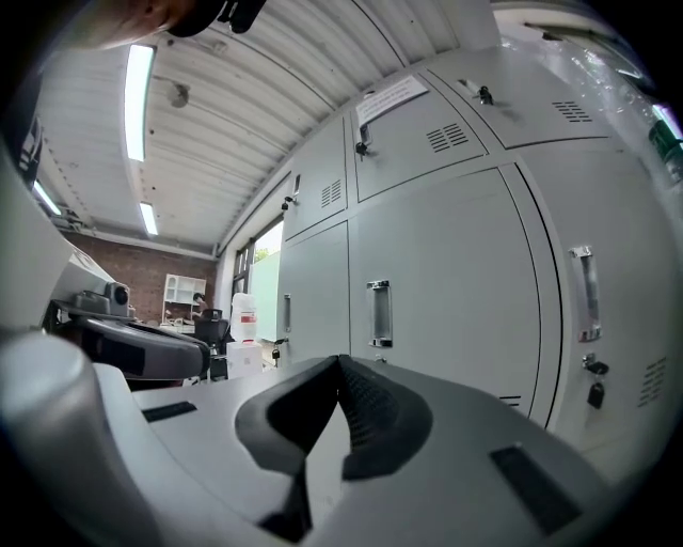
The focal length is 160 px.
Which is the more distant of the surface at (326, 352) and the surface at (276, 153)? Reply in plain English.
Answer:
The surface at (276, 153) is the more distant one.
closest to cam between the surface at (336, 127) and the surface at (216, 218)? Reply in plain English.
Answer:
Looks like the surface at (336, 127).
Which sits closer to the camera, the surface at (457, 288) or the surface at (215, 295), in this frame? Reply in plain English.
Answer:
Should be the surface at (457, 288).
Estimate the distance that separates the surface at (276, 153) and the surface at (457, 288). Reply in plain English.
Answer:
2.155 m or so.
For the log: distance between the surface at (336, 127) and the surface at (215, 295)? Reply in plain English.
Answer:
I get 4.493 m.
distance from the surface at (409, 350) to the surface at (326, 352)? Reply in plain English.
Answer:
About 0.176 m apart.
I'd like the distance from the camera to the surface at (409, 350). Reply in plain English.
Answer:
That's 0.215 m.
